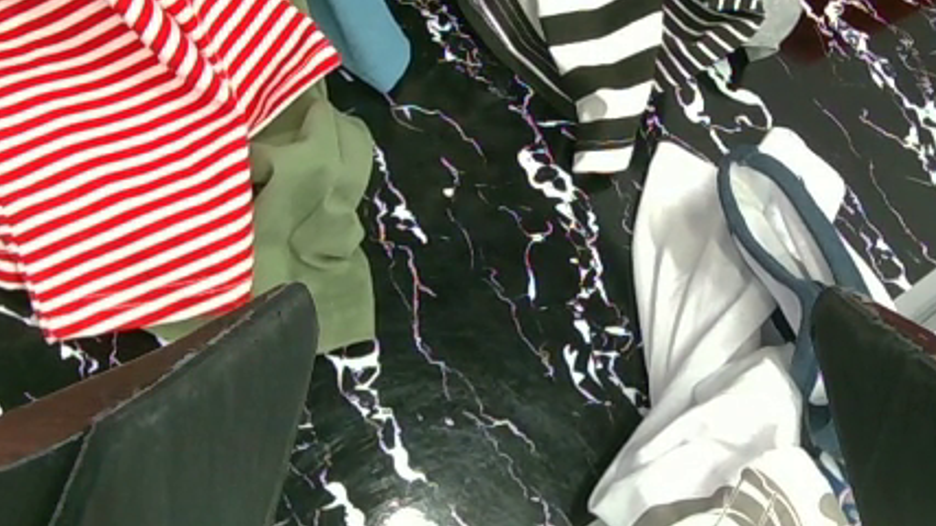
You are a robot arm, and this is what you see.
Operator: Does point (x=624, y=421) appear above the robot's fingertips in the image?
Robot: No.
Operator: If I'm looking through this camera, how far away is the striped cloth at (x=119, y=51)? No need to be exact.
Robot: Maybe 38cm.
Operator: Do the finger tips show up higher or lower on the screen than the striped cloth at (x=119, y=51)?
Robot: The finger tips are lower in the picture.
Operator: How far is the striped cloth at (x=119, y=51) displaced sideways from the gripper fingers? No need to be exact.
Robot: About 21cm left.
